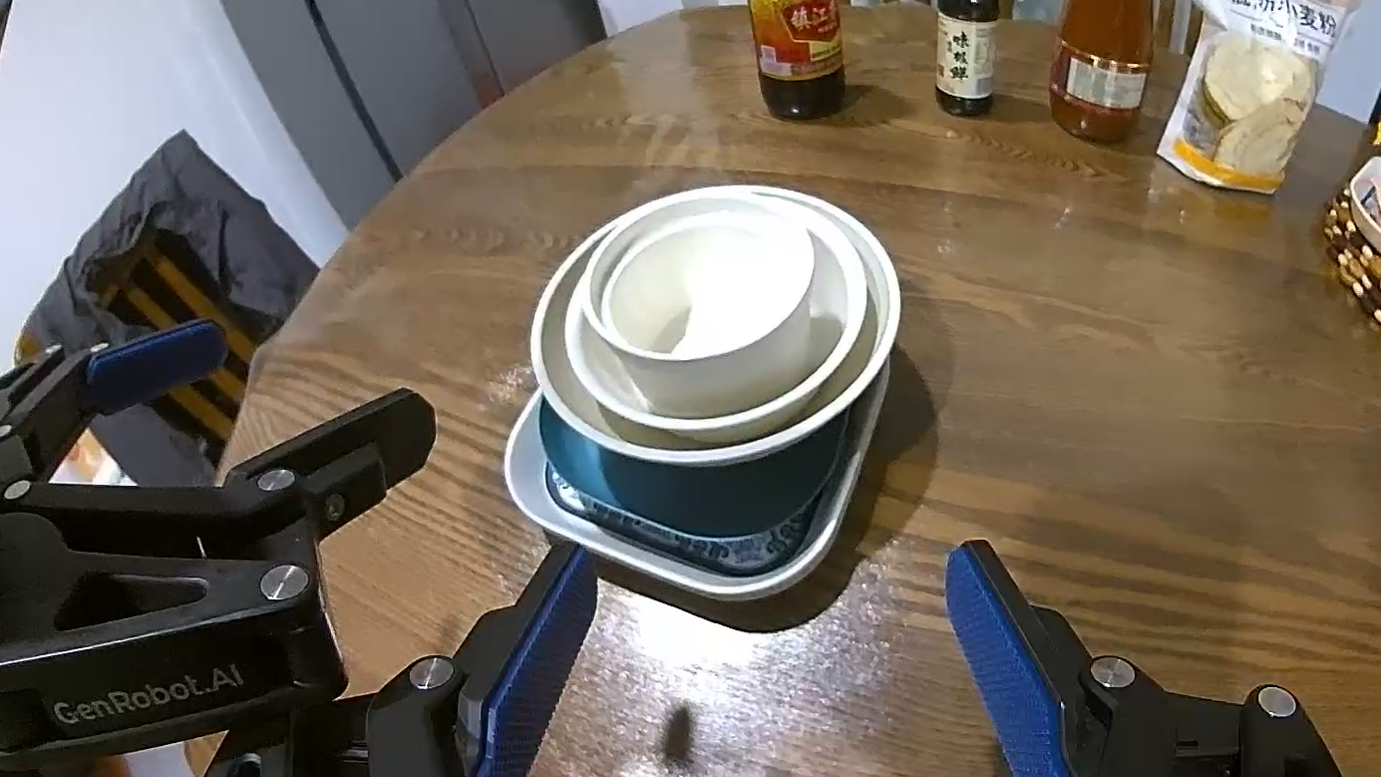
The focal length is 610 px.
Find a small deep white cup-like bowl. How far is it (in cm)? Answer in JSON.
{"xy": [709, 302], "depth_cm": 24.7}
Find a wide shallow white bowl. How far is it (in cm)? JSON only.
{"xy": [570, 401], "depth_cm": 21.2}
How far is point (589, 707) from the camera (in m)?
0.209
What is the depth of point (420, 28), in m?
0.937
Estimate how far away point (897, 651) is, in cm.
21.2
